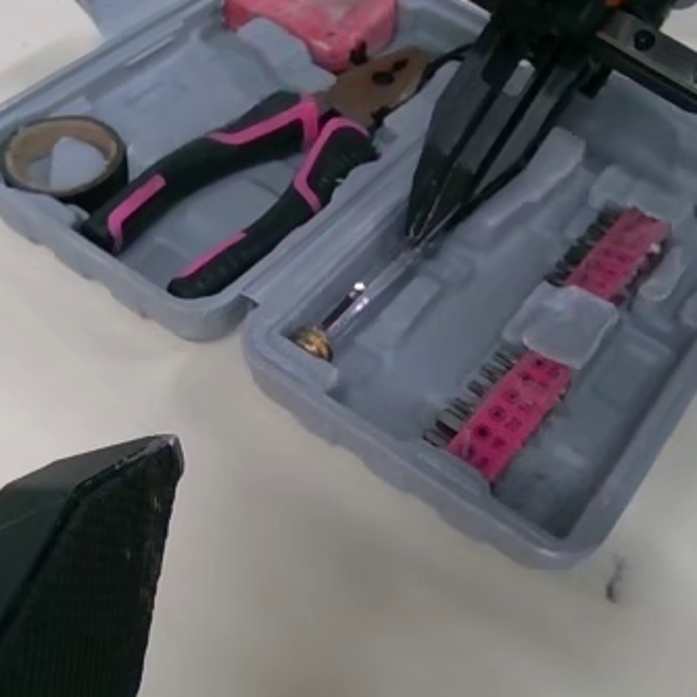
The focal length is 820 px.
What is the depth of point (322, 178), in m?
0.286
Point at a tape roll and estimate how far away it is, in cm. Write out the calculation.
Location: (34, 142)
Edge pixels: (9, 138), (128, 177)
Size in pixels = sqrt((128 - 9)**2 + (177 - 138)**2) = 125 px
Real size ~ 4.6 cm
Depth = focal length * real size / size in pixels = 820 * 4.6 / 125 = 30.2 cm
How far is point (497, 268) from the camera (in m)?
0.280
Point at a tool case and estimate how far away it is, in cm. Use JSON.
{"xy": [167, 74], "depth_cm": 32.0}
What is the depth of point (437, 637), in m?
0.215
